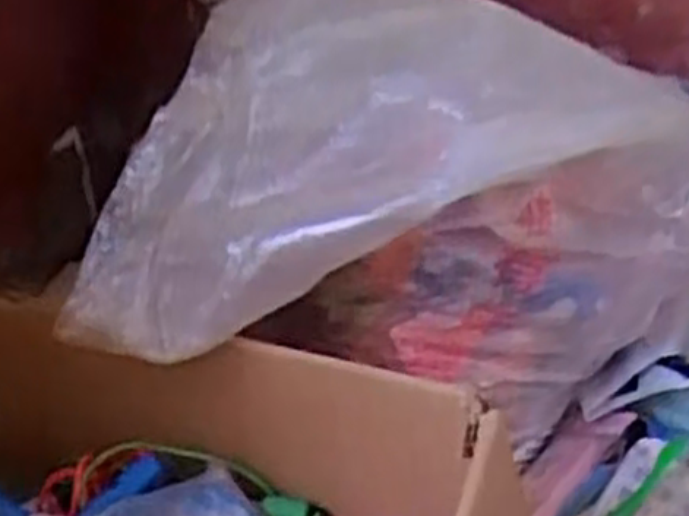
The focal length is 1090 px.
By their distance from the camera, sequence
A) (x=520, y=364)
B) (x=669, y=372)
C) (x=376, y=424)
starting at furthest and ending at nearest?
1. (x=669, y=372)
2. (x=520, y=364)
3. (x=376, y=424)

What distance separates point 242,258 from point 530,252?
0.805 ft

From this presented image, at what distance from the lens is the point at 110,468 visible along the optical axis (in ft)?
3.091

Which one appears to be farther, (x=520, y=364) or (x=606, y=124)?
(x=520, y=364)

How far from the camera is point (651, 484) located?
1.020 metres

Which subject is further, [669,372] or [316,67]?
[669,372]

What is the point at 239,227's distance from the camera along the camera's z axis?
2.885 feet

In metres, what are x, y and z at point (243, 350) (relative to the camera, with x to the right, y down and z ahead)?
(-0.081, 0.075, 0.879)

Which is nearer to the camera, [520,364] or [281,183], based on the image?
[281,183]

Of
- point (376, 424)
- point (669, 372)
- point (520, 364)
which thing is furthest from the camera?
point (669, 372)

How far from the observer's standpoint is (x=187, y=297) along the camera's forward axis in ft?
2.940

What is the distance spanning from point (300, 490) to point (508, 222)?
0.953 ft

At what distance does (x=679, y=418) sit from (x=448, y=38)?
454 mm

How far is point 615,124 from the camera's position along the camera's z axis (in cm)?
86.8

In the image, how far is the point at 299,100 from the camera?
90.8 centimetres

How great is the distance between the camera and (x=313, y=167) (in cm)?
86.9

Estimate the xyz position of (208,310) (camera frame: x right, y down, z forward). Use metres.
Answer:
(-0.108, 0.042, 0.867)

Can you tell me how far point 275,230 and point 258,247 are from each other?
0.77 inches

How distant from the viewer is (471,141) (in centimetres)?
83.9

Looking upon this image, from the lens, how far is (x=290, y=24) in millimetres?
917

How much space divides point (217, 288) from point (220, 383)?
0.088 m

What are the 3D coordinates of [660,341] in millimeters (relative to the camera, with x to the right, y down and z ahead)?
(322, 85, 1100)

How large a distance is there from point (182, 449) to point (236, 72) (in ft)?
1.075
